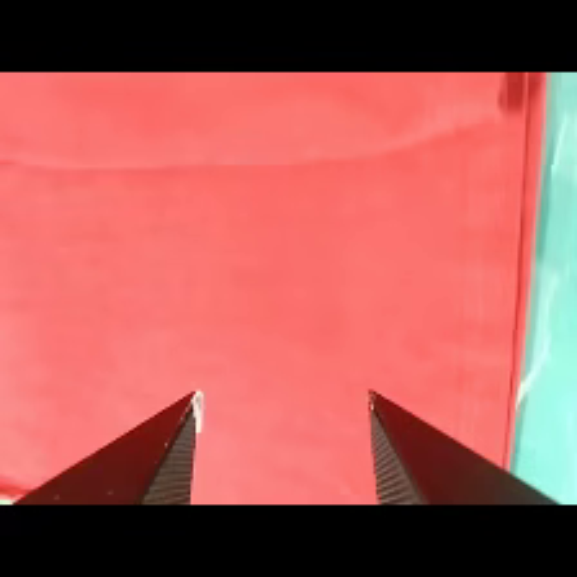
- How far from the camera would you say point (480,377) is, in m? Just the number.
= 0.278
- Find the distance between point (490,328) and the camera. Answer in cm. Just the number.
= 26.8
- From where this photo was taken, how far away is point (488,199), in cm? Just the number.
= 25.0
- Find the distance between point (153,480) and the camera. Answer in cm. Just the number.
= 12.3
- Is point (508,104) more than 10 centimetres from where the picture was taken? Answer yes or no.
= Yes.
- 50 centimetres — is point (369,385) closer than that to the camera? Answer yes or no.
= Yes.
